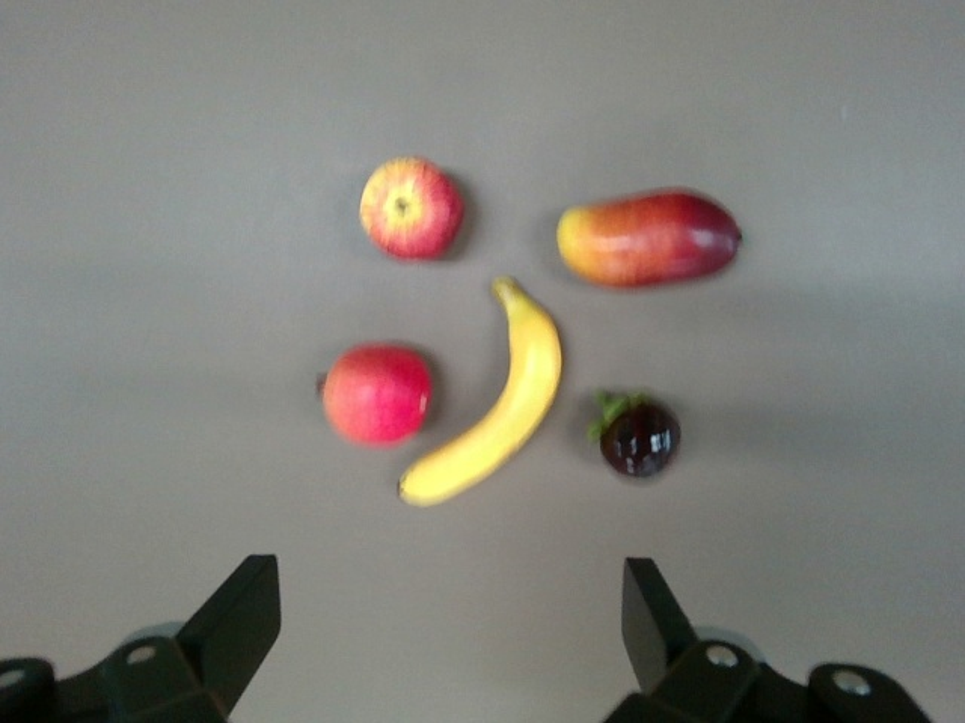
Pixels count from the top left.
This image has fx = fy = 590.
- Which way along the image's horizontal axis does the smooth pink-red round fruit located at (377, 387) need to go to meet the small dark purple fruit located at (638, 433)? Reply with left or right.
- right
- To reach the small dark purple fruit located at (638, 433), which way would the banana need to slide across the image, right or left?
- right
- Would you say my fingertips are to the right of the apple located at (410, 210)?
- yes
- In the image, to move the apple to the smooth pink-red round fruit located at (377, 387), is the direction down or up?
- down
